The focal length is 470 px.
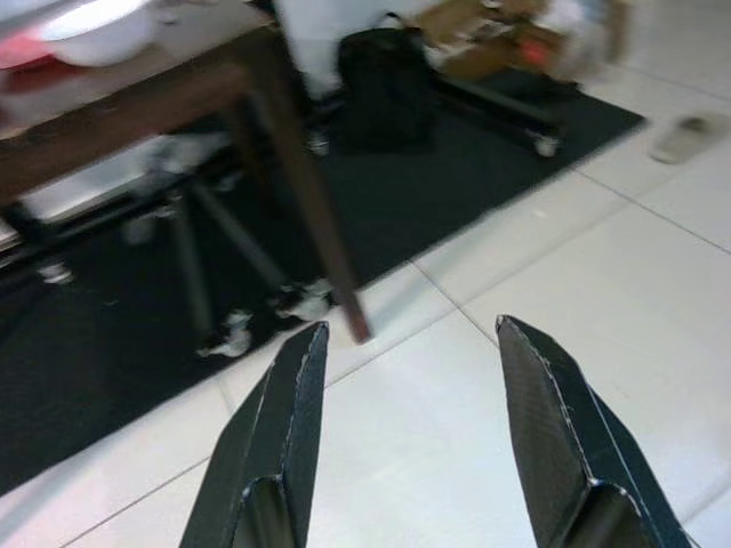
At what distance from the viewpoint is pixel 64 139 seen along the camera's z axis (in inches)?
21.18

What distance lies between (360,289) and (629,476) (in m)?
1.04

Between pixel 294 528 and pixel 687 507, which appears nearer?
pixel 294 528

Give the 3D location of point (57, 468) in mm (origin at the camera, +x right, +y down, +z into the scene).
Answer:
(-629, 399, 940)

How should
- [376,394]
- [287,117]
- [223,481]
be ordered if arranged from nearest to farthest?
[223,481] < [287,117] < [376,394]

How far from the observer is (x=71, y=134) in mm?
538

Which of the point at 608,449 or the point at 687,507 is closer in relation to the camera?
the point at 608,449

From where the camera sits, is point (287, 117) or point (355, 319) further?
point (355, 319)

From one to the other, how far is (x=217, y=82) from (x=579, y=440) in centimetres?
60.7

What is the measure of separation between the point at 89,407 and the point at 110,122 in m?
0.73

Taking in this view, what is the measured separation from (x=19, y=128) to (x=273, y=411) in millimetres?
599

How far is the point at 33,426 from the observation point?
1.01 meters

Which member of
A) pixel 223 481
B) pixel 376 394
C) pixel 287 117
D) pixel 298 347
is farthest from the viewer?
pixel 376 394

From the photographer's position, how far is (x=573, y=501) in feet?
0.23

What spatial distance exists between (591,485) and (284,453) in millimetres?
45

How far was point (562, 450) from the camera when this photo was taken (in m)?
0.08

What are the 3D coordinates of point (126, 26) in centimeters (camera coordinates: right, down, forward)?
(-29.3, -29.6, 56.3)

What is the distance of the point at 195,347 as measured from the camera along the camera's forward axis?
42.19 inches

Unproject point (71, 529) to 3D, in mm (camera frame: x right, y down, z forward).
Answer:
(-543, 471, 851)

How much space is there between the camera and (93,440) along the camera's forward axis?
0.97 m

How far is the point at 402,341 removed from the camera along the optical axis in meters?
0.98

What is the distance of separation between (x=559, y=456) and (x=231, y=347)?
102.8 cm

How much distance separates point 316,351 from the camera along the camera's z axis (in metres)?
0.10
